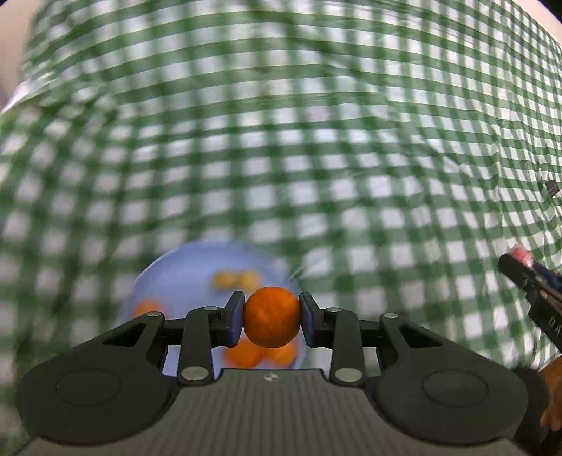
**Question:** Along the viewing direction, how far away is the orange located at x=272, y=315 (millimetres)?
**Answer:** 122

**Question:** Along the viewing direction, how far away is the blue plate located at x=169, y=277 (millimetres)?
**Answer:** 277

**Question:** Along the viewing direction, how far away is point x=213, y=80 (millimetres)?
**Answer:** 394

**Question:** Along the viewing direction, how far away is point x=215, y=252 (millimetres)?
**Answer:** 291

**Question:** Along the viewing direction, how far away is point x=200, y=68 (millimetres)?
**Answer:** 378

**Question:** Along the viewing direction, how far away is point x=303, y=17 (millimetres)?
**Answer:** 342

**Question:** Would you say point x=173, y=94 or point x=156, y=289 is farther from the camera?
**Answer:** point x=173, y=94

